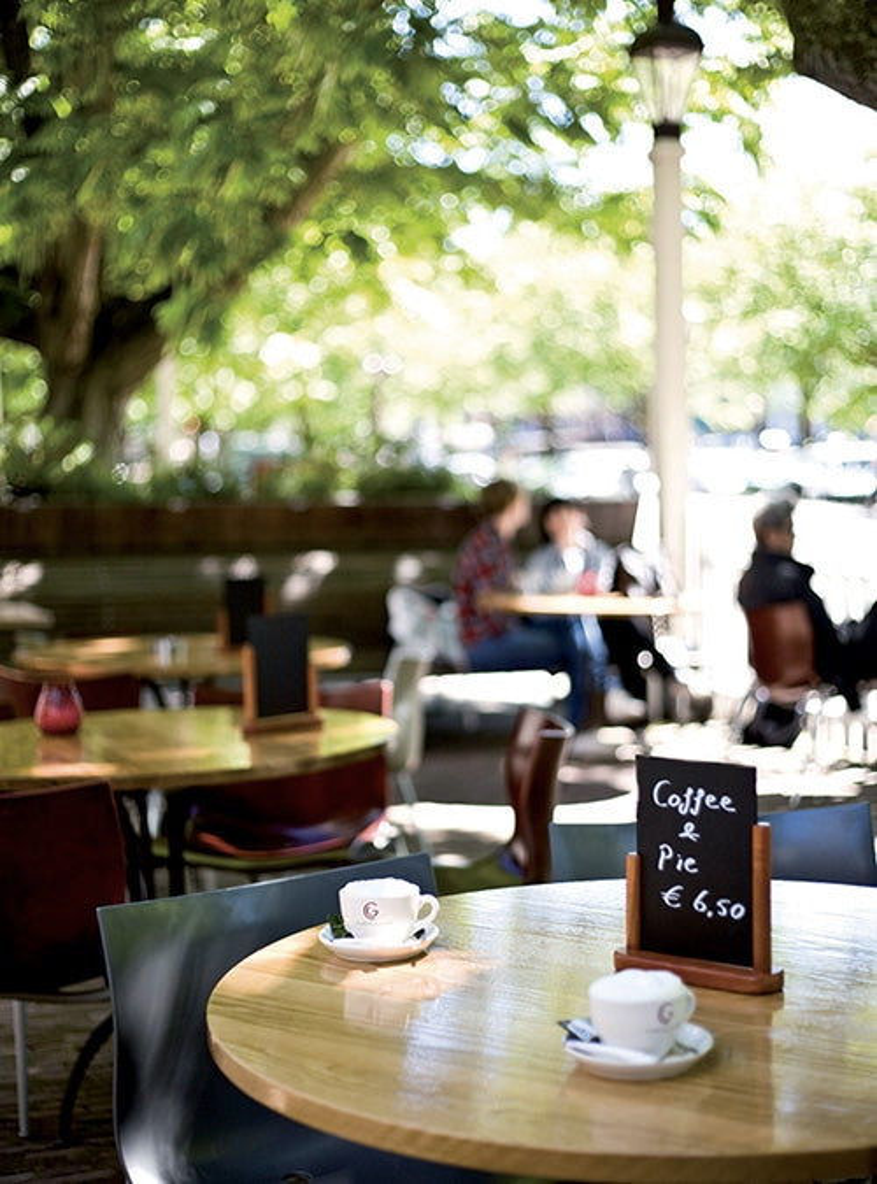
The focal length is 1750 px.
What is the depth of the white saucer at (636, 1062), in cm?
207.4
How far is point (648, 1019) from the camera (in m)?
2.088
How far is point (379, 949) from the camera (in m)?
2.574
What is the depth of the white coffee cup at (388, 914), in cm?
262.5
